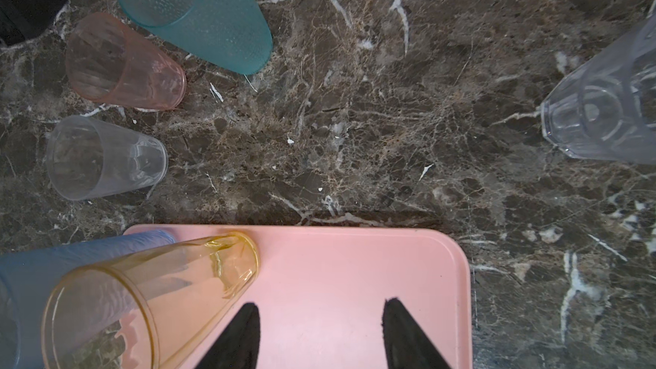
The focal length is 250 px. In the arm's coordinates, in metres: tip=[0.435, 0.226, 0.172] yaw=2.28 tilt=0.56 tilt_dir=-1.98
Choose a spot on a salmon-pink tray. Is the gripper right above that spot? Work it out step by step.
Salmon-pink tray: pixel (351, 260)
Going straight down, the gripper lands at: (360, 233)
Error right in the image ~ -0.009 m
Error up in the image ~ -0.025 m
Image right, in the arm's axes = (cos(yaw), sin(yaw)) = (cos(2.28), sin(2.28)) = (-0.651, 0.759)
Image up, in the arm's axes = (-sin(yaw), cos(yaw)) = (-0.759, -0.651)
Move = error right * image right + error up * image up = -0.009 * (-0.651, 0.759) + (-0.025) * (-0.759, -0.651) = (0.025, 0.009) m
Goal = tip + move = (0.435, 0.226) + (0.025, 0.009) = (0.460, 0.235) m
Length of the move = sqrt(0.025**2 + 0.009**2) = 0.027 m
Lined up (within 0.02 m)? 0.027 >= 0.02, so no
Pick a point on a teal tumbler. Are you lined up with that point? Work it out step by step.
Teal tumbler: pixel (197, 8)
Going straight down, the gripper lands at: (360, 233)
Error right in the image ~ -0.101 m
Error up in the image ~ 0.159 m
Image right, in the arm's axes = (cos(yaw), sin(yaw)) = (cos(2.28), sin(2.28)) = (-0.651, 0.759)
Image up, in the arm's axes = (-sin(yaw), cos(yaw)) = (-0.759, -0.651)
Move = error right * image right + error up * image up = -0.101 * (-0.651, 0.759) + 0.159 * (-0.759, -0.651) = (-0.055, -0.180) m
Goal = tip + move = (0.435, 0.226) + (-0.055, -0.180) = (0.380, 0.046) m
Length of the move = sqrt((-0.055)**2 + (-0.180)**2) = 0.188 m
Lined up (within 0.02 m)? 0.188 >= 0.02, so no
